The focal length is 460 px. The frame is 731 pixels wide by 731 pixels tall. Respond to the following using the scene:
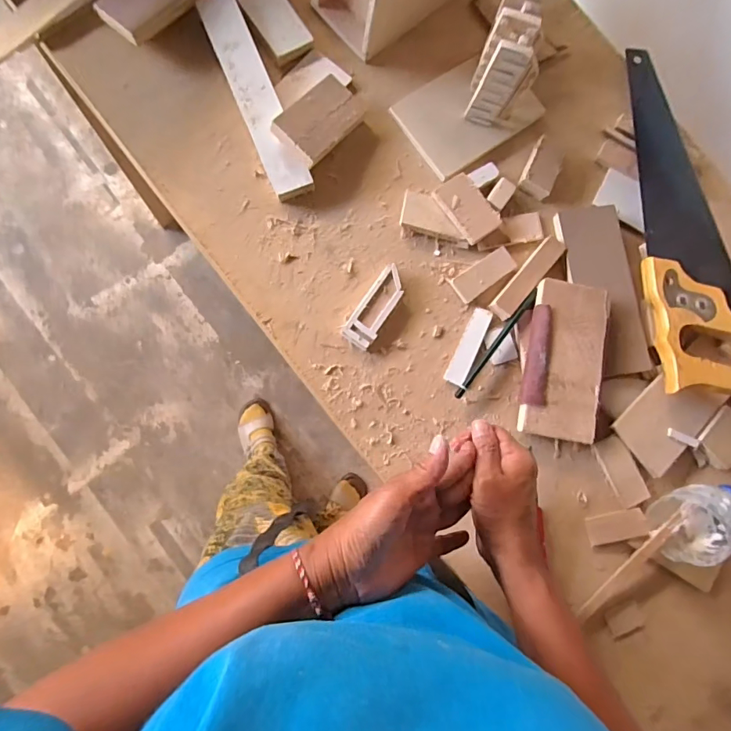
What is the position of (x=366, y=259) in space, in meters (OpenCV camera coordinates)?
(0.001, -0.109, 0.467)

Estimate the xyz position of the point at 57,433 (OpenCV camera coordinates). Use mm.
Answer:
(-800, 176, 1184)

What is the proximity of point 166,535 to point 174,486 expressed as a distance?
0.125 m

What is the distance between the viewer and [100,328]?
48.63 inches

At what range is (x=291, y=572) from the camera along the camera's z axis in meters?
0.279

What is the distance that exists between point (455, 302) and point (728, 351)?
0.289m

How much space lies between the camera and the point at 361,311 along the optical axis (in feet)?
1.466

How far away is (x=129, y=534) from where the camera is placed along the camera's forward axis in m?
1.171

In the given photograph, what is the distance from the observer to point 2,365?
119.2 cm

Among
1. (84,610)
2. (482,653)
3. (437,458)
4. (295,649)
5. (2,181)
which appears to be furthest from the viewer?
(2,181)

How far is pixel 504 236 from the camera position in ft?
1.578

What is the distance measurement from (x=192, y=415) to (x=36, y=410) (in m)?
0.394

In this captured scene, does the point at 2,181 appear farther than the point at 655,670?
Yes

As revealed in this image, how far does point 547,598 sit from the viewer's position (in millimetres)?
308

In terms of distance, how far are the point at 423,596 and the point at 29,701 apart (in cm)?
21.8

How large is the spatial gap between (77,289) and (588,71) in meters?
1.267

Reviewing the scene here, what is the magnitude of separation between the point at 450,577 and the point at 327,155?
0.420 meters

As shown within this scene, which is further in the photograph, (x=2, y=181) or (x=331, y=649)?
(x=2, y=181)

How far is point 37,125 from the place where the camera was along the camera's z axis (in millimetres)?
1273

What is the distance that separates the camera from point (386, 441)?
0.443m

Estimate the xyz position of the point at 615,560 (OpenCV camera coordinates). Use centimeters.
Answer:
(24.7, 19.3, 45.0)

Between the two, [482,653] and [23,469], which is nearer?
[482,653]

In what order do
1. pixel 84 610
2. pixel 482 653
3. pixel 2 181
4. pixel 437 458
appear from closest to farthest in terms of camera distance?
pixel 482 653 → pixel 437 458 → pixel 84 610 → pixel 2 181
